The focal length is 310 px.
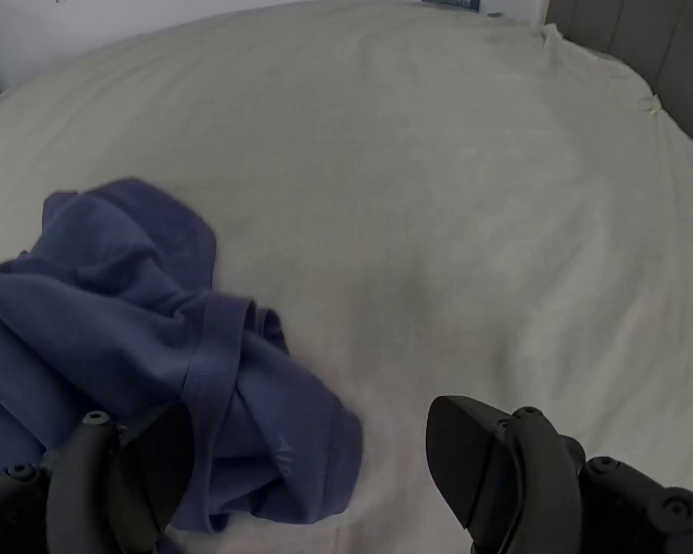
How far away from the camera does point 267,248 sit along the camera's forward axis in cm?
17.3

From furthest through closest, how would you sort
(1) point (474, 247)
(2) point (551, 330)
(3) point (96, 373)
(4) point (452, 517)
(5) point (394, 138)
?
1. (5) point (394, 138)
2. (1) point (474, 247)
3. (2) point (551, 330)
4. (4) point (452, 517)
5. (3) point (96, 373)

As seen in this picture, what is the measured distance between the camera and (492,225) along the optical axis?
18.1 centimetres

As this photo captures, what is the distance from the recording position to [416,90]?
0.270 m

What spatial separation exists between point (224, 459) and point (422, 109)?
0.938 ft

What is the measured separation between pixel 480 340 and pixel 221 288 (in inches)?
5.43

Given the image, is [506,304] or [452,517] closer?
[452,517]

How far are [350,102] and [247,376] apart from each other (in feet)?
0.838

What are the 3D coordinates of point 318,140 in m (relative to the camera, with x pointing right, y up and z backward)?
(-0.020, 0.105, -0.224)

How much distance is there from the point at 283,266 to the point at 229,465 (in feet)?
0.358

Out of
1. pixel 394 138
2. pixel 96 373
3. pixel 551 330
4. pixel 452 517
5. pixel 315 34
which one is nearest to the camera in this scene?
pixel 96 373

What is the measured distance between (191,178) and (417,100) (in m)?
0.212

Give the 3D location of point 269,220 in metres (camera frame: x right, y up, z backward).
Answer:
(-0.047, 0.035, -0.184)

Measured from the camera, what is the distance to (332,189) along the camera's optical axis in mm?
197

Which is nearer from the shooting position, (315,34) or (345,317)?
(345,317)

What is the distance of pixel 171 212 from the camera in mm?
139

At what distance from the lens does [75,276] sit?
3.79 inches

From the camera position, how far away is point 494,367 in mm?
140

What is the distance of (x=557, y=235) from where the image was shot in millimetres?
177

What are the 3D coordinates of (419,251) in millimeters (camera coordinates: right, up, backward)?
(41, 14, -173)

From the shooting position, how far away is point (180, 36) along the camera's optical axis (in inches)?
18.28

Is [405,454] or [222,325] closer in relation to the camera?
[222,325]

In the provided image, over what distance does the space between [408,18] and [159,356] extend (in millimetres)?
677
